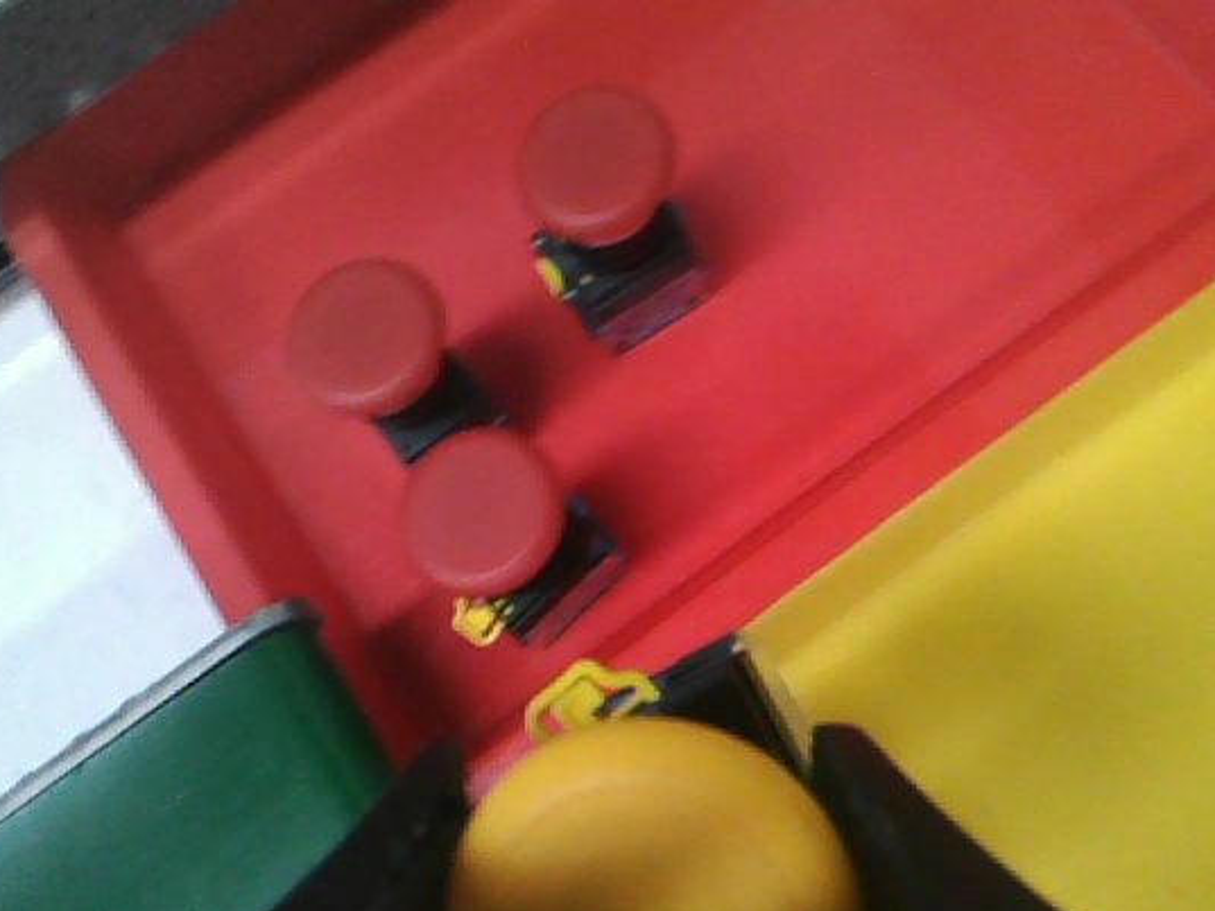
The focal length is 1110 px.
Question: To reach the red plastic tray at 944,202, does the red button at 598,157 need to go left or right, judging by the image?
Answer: right

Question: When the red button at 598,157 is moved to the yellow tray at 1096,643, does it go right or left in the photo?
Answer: right

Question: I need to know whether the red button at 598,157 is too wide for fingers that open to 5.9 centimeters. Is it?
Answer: no

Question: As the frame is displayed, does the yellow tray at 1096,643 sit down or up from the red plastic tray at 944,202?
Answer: down

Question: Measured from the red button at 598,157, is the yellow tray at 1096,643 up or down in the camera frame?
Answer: down

